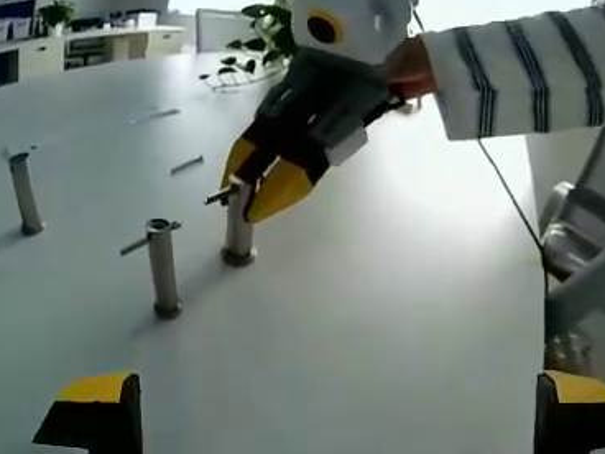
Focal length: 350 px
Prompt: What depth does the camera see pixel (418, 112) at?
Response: around 35.3 inches

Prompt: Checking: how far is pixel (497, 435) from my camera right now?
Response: around 6.2 inches

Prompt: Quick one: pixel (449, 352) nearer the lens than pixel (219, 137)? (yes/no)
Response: yes

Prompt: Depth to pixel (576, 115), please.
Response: around 7.9 inches

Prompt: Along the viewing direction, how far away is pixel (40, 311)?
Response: around 6.9 inches

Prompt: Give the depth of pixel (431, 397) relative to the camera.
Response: around 7.1 inches

